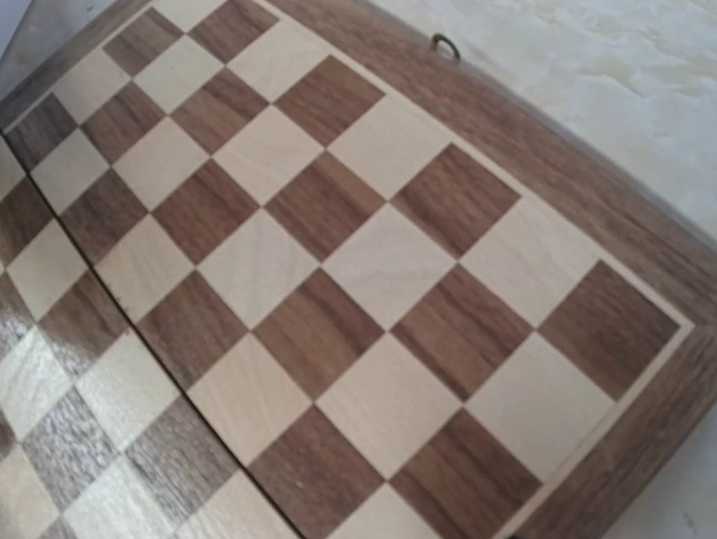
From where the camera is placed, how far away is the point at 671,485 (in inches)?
6.34

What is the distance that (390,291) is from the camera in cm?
17.5

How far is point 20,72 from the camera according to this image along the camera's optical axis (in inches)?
11.21

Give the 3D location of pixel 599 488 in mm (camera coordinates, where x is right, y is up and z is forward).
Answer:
(64, -58, 144)

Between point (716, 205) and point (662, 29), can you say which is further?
point (662, 29)

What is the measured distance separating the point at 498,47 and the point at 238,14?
10.9 centimetres

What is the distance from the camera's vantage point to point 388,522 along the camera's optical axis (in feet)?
0.495

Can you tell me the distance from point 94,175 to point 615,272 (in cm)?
18.8

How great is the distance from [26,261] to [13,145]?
0.200ft

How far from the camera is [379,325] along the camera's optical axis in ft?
0.562

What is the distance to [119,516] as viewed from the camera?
164mm

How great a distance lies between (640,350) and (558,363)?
2.4cm

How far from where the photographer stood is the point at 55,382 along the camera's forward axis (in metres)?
0.184

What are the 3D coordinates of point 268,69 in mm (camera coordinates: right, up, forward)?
(-35, 77, 215)

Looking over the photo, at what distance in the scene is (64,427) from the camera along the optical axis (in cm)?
17.8

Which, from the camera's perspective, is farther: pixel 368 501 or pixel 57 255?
pixel 57 255

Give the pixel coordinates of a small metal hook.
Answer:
[449, 44]

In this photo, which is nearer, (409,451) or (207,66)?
(409,451)
